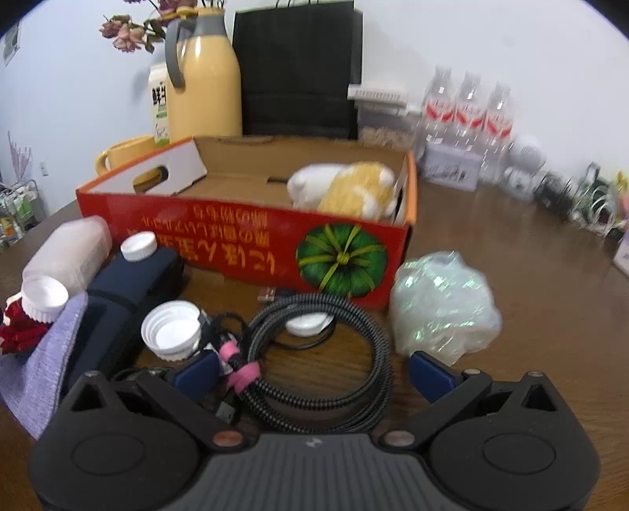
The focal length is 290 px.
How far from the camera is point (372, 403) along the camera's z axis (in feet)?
0.414

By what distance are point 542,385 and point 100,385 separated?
13.7 centimetres

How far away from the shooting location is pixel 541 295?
0.226 metres

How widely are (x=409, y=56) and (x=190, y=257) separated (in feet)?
1.847

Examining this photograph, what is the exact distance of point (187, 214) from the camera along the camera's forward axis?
0.631ft

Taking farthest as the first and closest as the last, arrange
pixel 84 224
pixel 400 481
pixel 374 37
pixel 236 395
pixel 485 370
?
pixel 374 37 → pixel 84 224 → pixel 485 370 → pixel 236 395 → pixel 400 481

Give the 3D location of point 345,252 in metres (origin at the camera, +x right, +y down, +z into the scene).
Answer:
(0.018, -0.019, 0.177)

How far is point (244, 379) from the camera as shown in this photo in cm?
11.8

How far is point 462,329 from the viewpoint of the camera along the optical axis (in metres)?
0.135

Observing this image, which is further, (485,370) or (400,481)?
(485,370)

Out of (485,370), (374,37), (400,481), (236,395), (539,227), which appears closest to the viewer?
(400,481)

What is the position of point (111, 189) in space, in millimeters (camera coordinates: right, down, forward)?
(-234, -108, 262)

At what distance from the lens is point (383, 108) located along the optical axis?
405 mm

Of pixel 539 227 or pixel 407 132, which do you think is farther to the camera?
pixel 407 132

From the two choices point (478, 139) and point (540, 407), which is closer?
point (540, 407)

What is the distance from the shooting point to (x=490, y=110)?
414mm

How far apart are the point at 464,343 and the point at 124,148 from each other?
1.737 feet

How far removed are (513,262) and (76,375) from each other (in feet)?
1.279

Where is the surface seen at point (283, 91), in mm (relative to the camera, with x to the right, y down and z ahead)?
(-59, -360, 460)

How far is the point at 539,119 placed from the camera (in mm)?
403

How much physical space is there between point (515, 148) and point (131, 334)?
2.124 ft

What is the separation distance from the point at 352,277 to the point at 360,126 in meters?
0.388

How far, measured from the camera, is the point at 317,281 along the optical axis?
19.9cm
